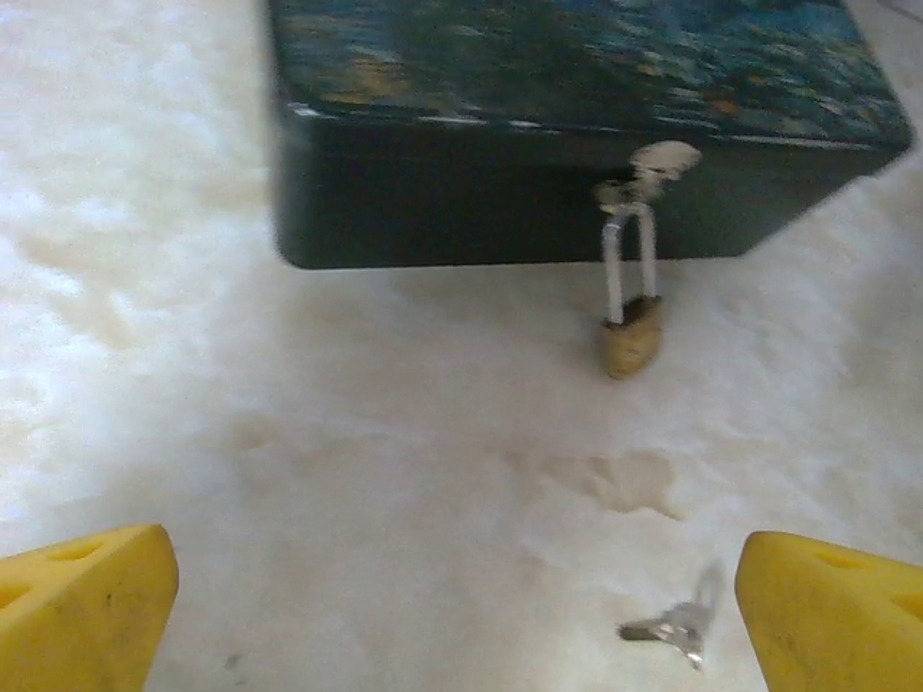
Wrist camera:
Prompt: Suppose the wrist-camera picture is spun 180 degrees. Of the padlock @ (632, 332) or the clasp @ (652, 162), which ends up closer to the image's bottom?
Response: the clasp

Prompt: If you stood in front of the camera looking at it, would the clasp @ (652, 162) be on your left?
Response: yes

Prompt: If the photo is cropped starting at the upper edge, would the clasp @ (652, 162) be removed before the padlock @ (632, 332)?
Response: yes

